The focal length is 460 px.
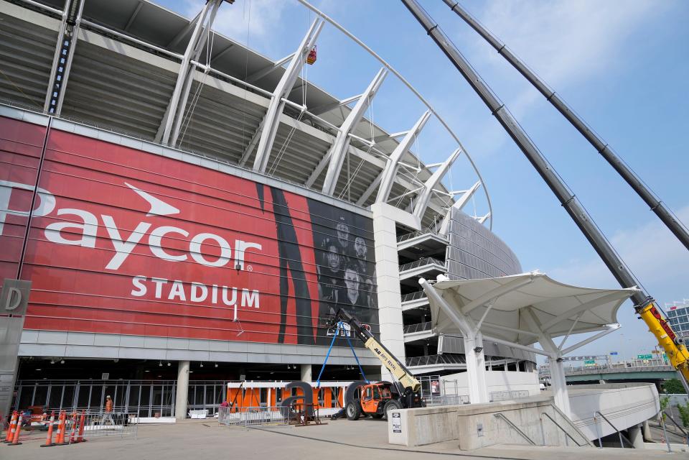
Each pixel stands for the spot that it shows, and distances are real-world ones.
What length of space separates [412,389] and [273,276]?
1626 cm

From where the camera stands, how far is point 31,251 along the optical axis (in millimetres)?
26875

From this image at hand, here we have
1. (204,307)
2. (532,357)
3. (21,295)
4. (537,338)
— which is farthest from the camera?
(532,357)

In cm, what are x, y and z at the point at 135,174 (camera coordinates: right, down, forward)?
(-1473, -392, 3212)

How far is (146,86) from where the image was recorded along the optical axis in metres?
35.6

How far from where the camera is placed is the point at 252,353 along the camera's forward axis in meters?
34.5

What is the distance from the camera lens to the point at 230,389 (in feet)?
104

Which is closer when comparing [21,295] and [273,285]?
[21,295]

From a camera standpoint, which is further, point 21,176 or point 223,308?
point 223,308

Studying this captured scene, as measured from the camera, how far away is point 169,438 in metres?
19.4

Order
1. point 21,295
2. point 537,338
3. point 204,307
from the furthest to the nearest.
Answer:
point 204,307 > point 537,338 > point 21,295

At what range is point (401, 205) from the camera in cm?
6062

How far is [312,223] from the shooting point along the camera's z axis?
4172 centimetres

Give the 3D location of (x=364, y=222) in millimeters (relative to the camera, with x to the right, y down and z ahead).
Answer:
(2059, -786, 47594)

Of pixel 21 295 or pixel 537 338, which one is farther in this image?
pixel 537 338

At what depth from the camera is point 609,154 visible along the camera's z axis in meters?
29.4

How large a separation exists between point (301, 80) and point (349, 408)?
3010 cm

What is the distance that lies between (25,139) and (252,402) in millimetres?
22432

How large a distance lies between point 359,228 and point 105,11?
28.4 m

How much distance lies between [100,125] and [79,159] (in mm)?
8058

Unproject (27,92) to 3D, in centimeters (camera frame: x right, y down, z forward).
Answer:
(-2314, -1004, 3331)

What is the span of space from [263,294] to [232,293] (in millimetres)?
2739

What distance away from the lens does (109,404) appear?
2709 cm
